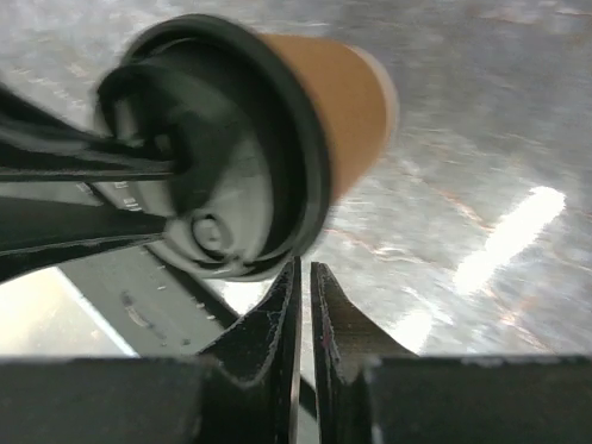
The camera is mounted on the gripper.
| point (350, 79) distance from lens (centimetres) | 15.7 |
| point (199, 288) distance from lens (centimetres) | 34.5 |
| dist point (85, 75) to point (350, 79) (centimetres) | 23.7 |
